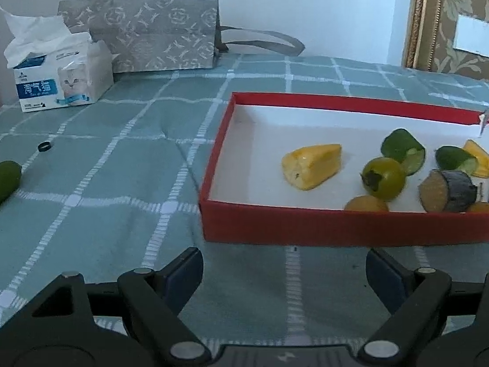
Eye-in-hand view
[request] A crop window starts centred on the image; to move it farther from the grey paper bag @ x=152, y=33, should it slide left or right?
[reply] right
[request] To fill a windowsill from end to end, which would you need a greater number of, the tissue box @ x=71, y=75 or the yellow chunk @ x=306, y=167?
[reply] the yellow chunk
